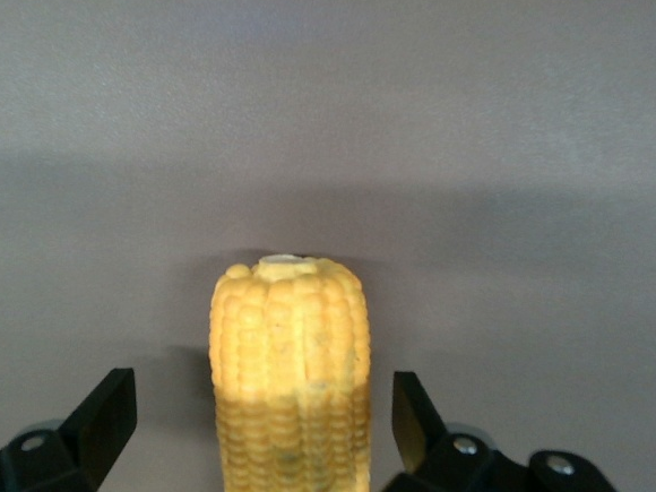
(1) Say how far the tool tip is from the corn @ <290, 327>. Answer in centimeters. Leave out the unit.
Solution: 5.2
